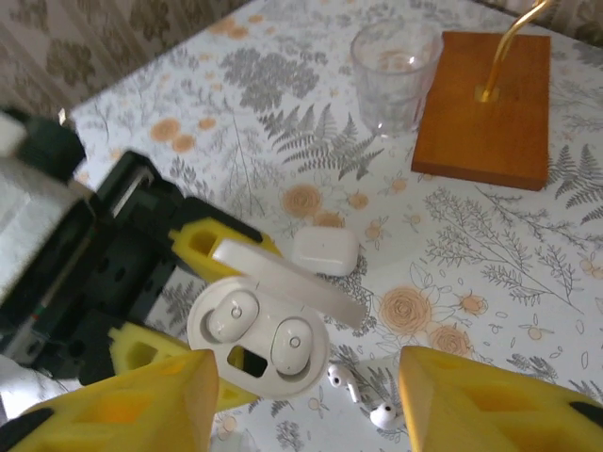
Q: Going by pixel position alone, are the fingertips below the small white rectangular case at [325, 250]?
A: yes
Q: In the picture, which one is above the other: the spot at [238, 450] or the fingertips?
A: the fingertips
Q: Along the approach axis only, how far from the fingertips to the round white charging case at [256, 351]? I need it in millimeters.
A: 40 millimeters
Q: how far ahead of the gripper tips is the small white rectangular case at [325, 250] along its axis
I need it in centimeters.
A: 21.3 centimeters
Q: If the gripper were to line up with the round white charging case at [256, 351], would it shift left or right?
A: left
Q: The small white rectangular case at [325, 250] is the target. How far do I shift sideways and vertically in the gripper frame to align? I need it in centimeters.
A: right by 1.9 centimeters and down by 8.5 centimeters
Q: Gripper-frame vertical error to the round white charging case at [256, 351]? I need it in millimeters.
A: down by 34 millimeters
